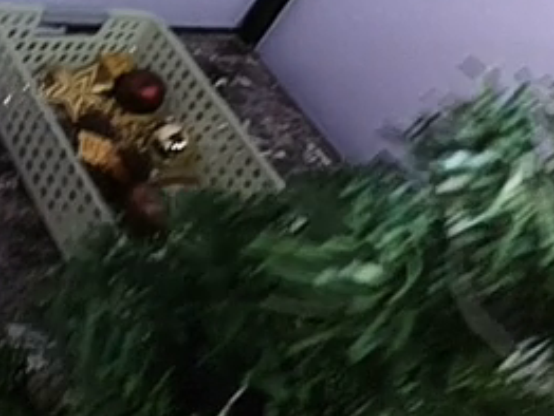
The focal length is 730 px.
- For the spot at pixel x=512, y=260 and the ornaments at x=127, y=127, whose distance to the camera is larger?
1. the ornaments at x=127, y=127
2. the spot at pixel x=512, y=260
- 1.
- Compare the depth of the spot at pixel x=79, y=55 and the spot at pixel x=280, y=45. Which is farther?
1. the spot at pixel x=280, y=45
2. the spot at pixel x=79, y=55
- 1.
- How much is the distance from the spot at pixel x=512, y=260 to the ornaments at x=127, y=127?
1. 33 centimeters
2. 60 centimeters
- 2.
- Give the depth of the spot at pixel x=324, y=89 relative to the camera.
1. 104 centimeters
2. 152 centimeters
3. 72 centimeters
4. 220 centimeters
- 1.
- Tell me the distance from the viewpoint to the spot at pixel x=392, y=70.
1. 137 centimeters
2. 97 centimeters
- 2.
